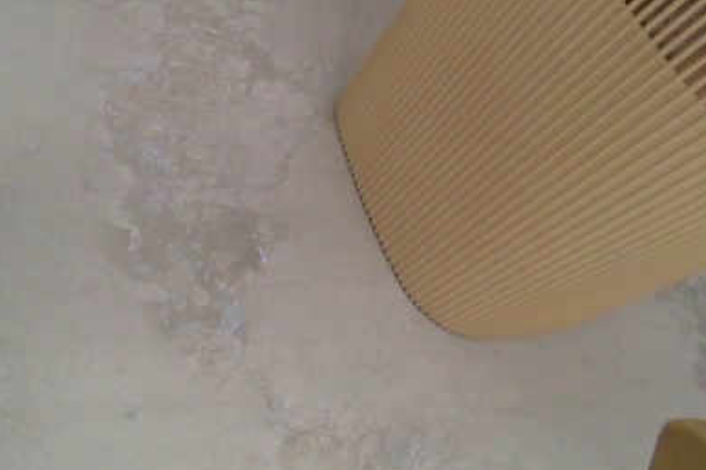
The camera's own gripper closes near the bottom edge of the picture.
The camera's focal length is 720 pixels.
(1) How far do I shift left or right to line up with the bin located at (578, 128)? Use cm.
Solution: Right 12.4 centimetres.
(2) How far in front of the tool tip does the bin sit along the tool axis, ignoring sideways offset? Use cm.
Solution: 21.6 centimetres.
